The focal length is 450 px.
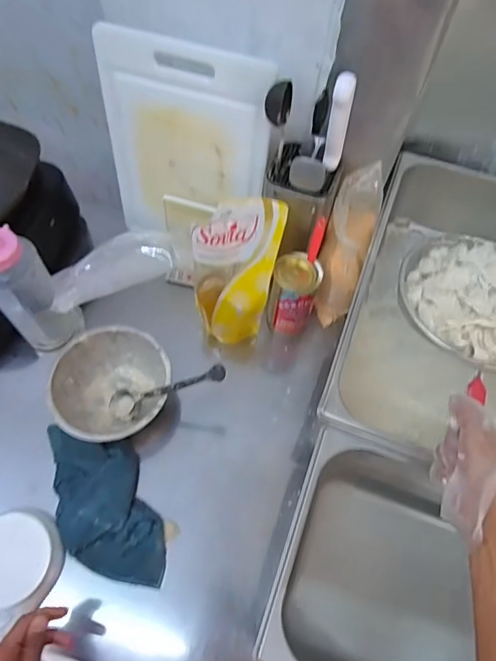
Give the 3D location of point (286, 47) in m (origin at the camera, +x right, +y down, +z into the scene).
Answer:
(0.049, -0.365, 0.586)

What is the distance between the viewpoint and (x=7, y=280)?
594 mm

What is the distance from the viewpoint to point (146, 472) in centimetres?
70.7

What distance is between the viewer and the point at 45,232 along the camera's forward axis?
768 mm

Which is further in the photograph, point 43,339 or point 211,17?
point 43,339

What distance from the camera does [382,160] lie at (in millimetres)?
671

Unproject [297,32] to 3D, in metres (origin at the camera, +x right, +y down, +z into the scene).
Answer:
(0.063, -0.375, 0.572)

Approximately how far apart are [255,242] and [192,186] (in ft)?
0.550

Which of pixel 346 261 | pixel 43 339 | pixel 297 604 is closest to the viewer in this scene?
pixel 297 604

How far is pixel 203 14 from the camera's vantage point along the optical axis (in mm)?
577

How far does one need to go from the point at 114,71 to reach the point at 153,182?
0.167 metres

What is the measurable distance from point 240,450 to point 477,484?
1.238ft

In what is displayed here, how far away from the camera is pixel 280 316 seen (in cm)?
74.9

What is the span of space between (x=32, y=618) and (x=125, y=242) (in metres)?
0.502

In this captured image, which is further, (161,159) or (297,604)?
(161,159)

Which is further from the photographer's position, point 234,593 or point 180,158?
point 180,158

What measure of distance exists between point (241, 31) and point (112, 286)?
384 millimetres

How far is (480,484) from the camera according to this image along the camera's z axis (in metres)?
0.424

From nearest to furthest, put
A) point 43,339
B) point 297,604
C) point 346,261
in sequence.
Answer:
point 297,604 → point 346,261 → point 43,339

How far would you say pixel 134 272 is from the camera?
697 mm

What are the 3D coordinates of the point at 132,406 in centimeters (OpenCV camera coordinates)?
(-17.1, 11.3, 67.2)

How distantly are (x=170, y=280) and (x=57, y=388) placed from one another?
26.4 centimetres

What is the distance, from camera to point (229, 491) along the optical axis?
695 millimetres
